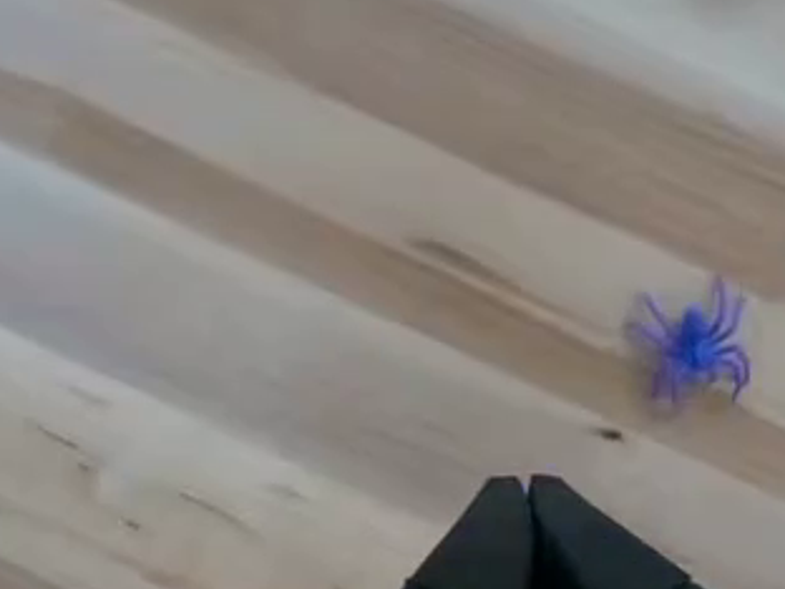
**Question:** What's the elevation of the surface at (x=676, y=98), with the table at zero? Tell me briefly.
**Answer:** Relative to the table, the height of the surface at (x=676, y=98) is 0.0 cm.

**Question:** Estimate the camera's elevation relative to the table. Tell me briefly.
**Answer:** The camera is 20.9 cm above the table.

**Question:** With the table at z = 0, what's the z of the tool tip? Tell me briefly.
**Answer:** To bring its tips level with the table, the hand must descend 10.1 cm.

